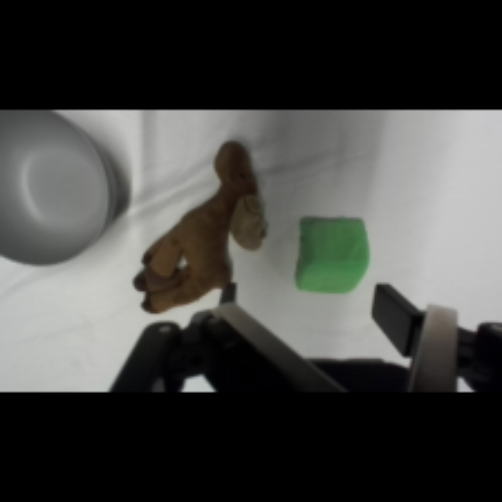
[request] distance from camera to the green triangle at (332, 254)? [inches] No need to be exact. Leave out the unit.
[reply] 13
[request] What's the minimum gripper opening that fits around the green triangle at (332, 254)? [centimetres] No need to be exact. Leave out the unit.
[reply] 8
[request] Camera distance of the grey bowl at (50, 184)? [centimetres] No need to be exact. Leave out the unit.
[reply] 34
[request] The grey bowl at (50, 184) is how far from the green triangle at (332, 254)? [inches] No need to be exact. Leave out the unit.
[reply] 14
